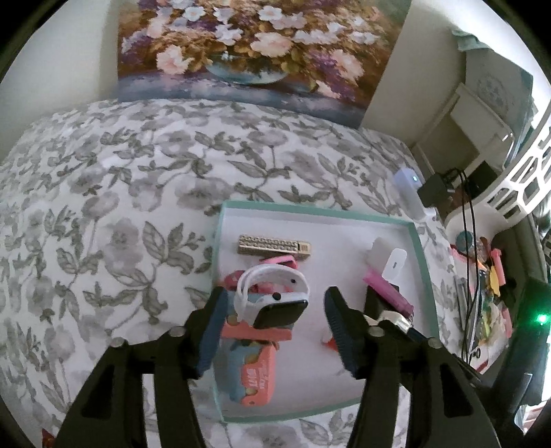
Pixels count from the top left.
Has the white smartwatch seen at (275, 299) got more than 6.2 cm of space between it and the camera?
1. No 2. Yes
2

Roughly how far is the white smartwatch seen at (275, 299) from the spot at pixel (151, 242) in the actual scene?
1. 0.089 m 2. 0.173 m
2

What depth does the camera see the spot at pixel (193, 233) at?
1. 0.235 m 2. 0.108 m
1

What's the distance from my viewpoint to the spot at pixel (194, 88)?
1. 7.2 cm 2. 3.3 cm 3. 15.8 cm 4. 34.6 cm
4

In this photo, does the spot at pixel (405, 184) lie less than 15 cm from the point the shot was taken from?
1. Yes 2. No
2

